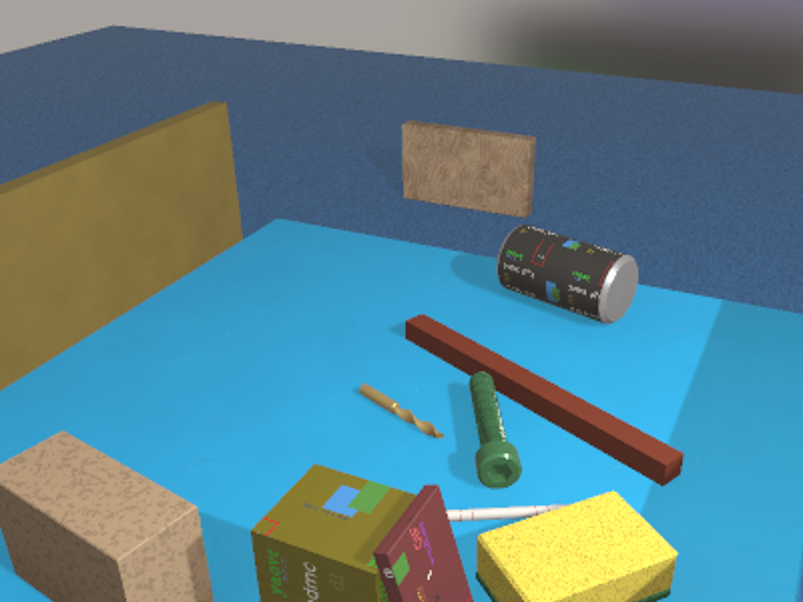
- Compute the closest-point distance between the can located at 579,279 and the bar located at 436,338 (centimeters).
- about 10 centimetres
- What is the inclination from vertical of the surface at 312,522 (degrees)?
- about 90 deg
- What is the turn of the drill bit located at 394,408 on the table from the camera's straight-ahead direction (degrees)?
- about 41 deg
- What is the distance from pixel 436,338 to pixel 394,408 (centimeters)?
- about 10 centimetres
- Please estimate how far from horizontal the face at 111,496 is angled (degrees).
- about 0 deg
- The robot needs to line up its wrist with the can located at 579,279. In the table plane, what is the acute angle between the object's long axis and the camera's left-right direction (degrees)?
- about 42 deg
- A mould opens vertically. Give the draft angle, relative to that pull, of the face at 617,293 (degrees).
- about 1 deg
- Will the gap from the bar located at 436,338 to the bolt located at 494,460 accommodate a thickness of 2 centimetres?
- no
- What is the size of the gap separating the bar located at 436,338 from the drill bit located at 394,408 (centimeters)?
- about 8 centimetres
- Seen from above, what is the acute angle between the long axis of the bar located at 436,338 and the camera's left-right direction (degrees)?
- about 50 deg
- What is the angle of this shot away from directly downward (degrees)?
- about 63 deg
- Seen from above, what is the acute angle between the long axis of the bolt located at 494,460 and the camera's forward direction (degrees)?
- about 1 deg
